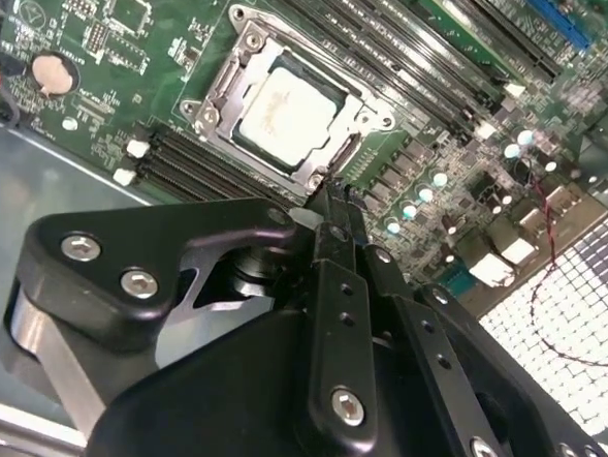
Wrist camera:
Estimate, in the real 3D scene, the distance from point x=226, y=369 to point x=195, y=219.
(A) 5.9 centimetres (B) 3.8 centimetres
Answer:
(B)
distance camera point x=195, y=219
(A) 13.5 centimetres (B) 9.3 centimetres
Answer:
(B)
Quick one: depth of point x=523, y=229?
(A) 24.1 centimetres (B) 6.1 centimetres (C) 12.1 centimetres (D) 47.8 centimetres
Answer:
(A)
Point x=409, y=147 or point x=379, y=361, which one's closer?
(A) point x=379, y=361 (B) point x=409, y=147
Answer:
(A)
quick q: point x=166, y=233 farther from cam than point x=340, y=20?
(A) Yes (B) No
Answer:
(B)
